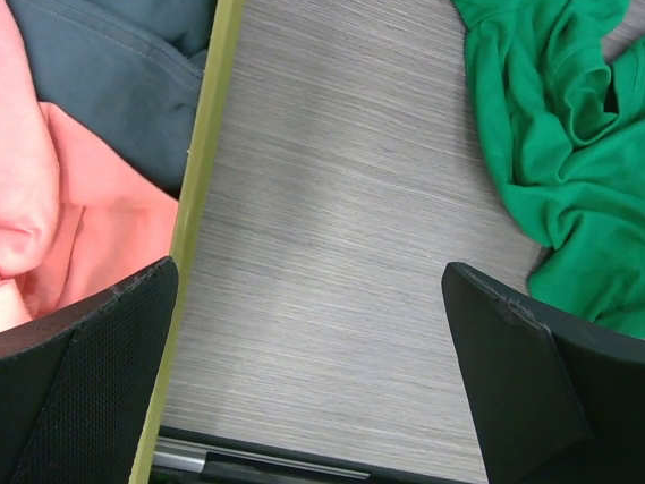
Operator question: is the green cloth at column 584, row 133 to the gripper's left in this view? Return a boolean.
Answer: false
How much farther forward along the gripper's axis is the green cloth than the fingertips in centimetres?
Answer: 17.6
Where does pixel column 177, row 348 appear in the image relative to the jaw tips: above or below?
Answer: below
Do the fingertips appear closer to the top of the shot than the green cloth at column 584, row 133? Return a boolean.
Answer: false
